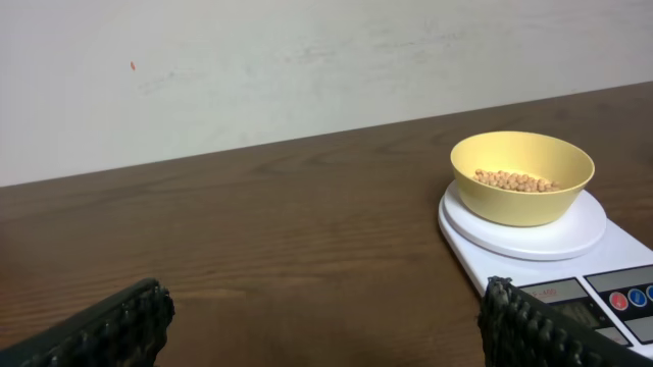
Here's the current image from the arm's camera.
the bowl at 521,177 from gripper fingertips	30.8 cm
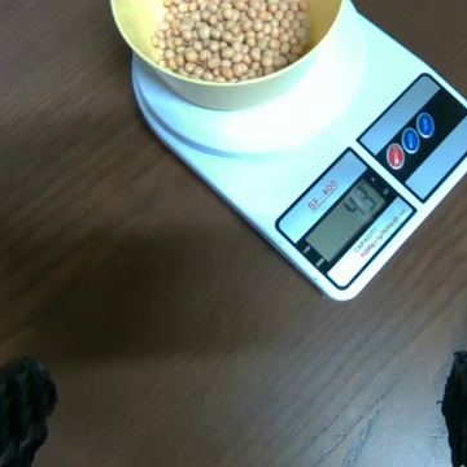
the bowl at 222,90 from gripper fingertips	14.5 cm
